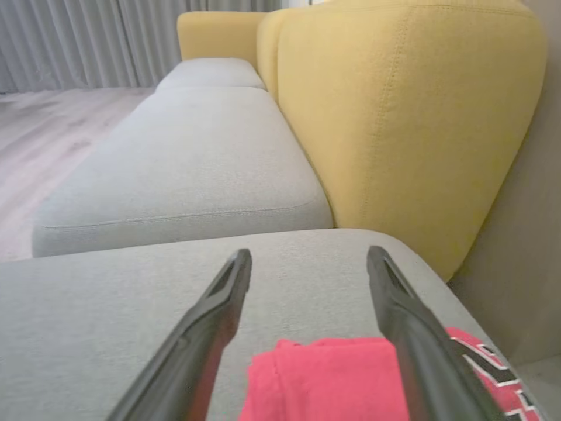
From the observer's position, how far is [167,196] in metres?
0.553

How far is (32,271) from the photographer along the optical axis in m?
0.354

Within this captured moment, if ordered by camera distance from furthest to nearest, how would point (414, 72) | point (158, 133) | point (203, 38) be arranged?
point (203, 38)
point (158, 133)
point (414, 72)

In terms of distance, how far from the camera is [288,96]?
1131 mm

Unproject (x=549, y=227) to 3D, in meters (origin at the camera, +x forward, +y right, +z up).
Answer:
(0.452, 0.467, -0.027)

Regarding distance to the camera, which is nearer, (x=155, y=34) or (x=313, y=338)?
(x=313, y=338)

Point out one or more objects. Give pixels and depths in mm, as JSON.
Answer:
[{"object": "garment", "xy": [328, 380], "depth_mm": 202}]

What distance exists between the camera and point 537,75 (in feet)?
1.359

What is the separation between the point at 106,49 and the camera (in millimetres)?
3154

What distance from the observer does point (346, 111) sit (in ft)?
1.714

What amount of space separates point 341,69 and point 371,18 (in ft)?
0.329

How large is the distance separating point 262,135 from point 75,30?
10.982 feet

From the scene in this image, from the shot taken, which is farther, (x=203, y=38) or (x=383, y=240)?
(x=203, y=38)

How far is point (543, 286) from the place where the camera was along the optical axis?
18.44 inches

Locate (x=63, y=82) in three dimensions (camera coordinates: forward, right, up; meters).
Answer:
(3.252, -2.274, 1.347)

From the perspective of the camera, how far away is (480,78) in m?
0.404

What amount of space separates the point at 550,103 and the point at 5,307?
2.584 ft

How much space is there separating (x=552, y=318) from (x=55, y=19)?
4.197 m
